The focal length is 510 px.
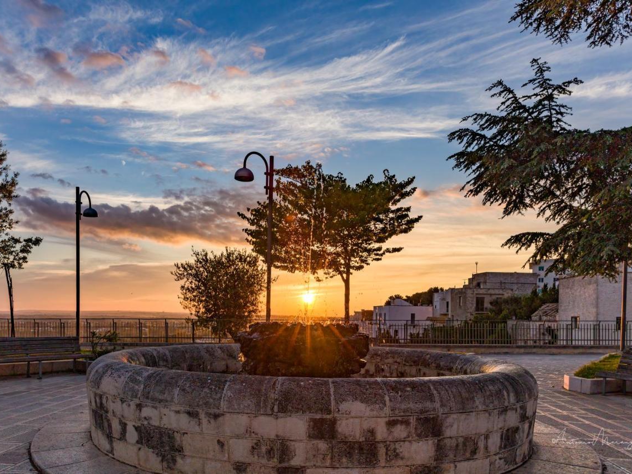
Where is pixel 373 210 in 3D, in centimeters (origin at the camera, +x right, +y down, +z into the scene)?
(295, -137, 2645)

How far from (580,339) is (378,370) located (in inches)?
698

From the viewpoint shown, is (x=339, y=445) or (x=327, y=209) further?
(x=327, y=209)

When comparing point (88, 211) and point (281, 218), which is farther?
point (281, 218)

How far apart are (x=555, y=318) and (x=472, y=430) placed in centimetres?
4220

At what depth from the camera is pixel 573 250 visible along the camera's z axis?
1393 centimetres

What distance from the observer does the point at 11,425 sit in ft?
23.1

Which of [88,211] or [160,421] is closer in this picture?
[160,421]

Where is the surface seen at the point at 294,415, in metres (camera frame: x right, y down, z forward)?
(-0.18, 1.55, 4.47)

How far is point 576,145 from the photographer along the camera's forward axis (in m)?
12.8

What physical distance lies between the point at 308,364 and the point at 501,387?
2.41 metres

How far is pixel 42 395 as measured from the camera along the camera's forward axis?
934 cm

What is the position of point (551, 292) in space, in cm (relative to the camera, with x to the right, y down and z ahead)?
(2349, 555, 5128)

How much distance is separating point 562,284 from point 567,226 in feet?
96.0

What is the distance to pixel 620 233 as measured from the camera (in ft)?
41.9

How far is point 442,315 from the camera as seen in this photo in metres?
61.6

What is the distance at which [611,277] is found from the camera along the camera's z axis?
14.8m

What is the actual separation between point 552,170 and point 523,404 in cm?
1147

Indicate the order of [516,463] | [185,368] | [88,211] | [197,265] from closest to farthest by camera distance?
[516,463] → [185,368] → [88,211] → [197,265]

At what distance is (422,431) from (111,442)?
10.5 feet

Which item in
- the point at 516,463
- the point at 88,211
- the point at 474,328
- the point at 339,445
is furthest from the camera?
the point at 474,328

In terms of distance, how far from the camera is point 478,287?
205ft

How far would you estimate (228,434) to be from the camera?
4595 mm
